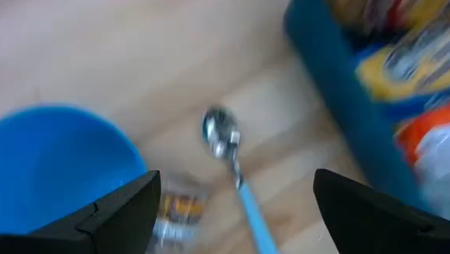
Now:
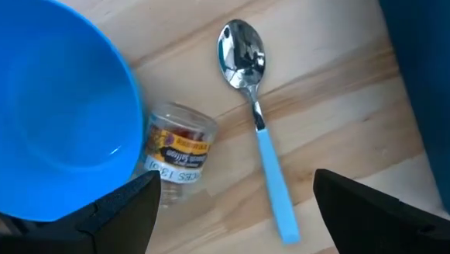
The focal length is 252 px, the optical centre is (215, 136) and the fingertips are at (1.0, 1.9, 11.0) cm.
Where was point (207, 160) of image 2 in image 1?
[202, 217]
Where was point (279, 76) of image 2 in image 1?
[251, 141]
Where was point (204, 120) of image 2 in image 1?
[196, 183]
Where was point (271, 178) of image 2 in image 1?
[255, 226]
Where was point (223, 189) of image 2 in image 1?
[215, 240]
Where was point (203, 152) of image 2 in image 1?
[199, 210]
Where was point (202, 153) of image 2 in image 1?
[198, 211]
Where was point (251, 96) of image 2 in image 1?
[231, 160]
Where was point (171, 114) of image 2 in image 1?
[171, 180]
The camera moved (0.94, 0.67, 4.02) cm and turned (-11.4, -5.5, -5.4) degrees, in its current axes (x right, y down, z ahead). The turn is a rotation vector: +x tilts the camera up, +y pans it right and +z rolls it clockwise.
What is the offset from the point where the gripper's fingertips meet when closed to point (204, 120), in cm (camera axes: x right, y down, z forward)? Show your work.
In image 1: (196, 183)
Lens distortion: small
Corrected for the turn = (196, 183) rotated by (11.4, 5.5, 5.4) degrees = (218, 131)
Shift in x = 218 - 204 = 14 px
Pixels from centre = 218 - 215 = 3 px
Depth = (focal length * move right - pixels from centre * move ahead) / shift = (252 * 0.94 - 3 * 4.02) / 14 = (236.88 - 12.06) / 14 = 224.82 / 14 = 16.1 cm
Right of the camera = (x - centre x) * depth / focal length = (204 - 215) * 16.1 / 252 = -0.7 cm
Down from the camera = (y - centre y) * depth / focal length = (120 - 136) * 16.1 / 252 = -1.0 cm
From the fingertips = (right, down, depth) - fingertips = (-0.7, -1.0, 16.1) - (1.0, 1.9, 11.0) = (-1.7, -2.9, 5.1) cm
If I closed now, would that point be between the fingertips? no
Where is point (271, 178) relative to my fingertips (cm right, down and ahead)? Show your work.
In image 1: (255, 226)
Lens distortion: small
Corrected for the turn = (255, 226) rotated by (11.4, 5.5, 5.4) degrees = (271, 178)
Shift in x = 271 - 271 = 0 px, too small to triangulate
Depth: about 17.4 cm
Right of the camera = (x - centre x) * depth / focal length = (271 - 215) * 17.4 / 252 = 3.9 cm
Down from the camera = (y - centre y) * depth / focal length = (178 - 136) * 17.4 / 252 = 2.9 cm
From the fingertips = (right, down, depth) - fingertips = (3.9, 2.9, 17.4) - (1.0, 1.9, 11.0) = (2.9, 1.0, 6.4) cm
If I closed now, would that point be between the fingertips? no
